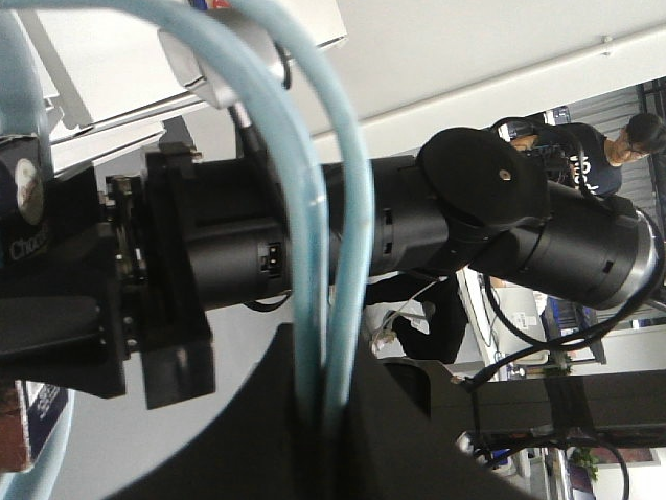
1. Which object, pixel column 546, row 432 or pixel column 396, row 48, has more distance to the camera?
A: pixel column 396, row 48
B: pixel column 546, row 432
A
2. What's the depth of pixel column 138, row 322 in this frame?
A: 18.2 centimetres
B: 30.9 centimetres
A
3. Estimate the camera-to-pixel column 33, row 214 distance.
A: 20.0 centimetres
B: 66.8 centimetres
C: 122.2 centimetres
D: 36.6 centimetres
A
